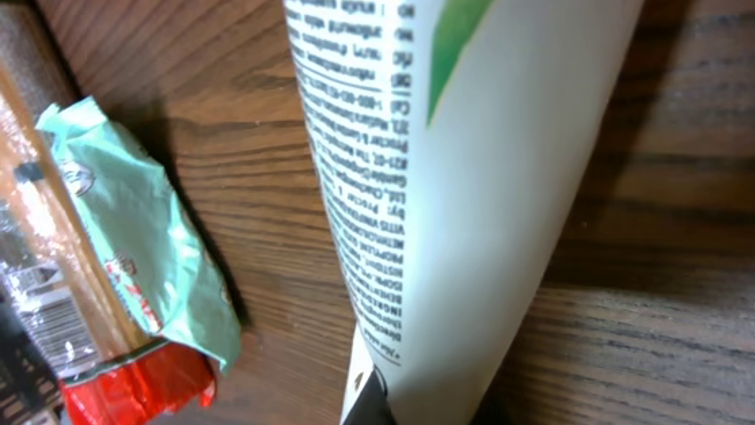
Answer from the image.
i wonder if the barcode @ column 52, row 319 is wider than 4.7cm
(yes/no) -> no
What size is the green packet @ column 152, row 254 along its longest edge? -> Probably 11.0cm.
I'm curious how long the barcode @ column 52, row 319 is. -> Estimated 4.2cm.
Guess how far the green packet @ column 152, row 254 is from the lens. -> The depth is 18.2cm.
How far is the green packet @ column 152, row 254 from the barcode @ column 52, row 319? -> About 8.5cm apart.
